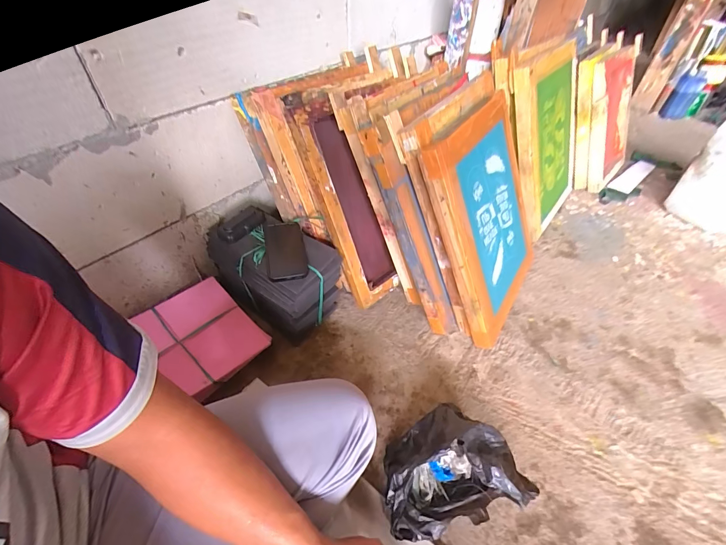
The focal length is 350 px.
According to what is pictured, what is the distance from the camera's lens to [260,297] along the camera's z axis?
0.723 metres

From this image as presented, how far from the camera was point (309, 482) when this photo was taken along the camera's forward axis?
0.443 meters

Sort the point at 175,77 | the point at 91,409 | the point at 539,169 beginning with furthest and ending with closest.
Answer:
the point at 539,169
the point at 175,77
the point at 91,409

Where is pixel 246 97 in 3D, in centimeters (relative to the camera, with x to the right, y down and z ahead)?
(-22.9, -34.5, 68.2)

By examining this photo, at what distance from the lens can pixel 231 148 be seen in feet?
2.415

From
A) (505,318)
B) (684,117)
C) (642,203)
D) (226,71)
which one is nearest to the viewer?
(226,71)

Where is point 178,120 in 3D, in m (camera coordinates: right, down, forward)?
(-0.341, -0.281, 0.641)

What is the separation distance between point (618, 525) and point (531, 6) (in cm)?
105.4

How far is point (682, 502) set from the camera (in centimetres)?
56.6

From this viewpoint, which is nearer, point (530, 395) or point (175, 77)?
point (175, 77)

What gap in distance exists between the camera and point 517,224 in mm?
833

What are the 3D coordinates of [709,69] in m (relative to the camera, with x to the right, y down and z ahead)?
(1.483, -0.868, 1.481)

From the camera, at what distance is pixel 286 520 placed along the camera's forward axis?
390mm

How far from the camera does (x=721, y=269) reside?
93.4 centimetres

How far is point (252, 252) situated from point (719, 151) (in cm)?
127.4

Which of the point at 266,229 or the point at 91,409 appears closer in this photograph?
the point at 91,409

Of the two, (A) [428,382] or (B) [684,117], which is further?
(B) [684,117]

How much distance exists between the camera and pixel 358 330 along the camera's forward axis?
0.802m

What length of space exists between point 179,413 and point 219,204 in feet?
1.764

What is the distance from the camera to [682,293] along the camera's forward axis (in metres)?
0.881

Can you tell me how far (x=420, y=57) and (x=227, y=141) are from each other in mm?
706

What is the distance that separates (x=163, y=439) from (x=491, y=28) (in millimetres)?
1176

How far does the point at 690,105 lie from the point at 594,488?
1823mm
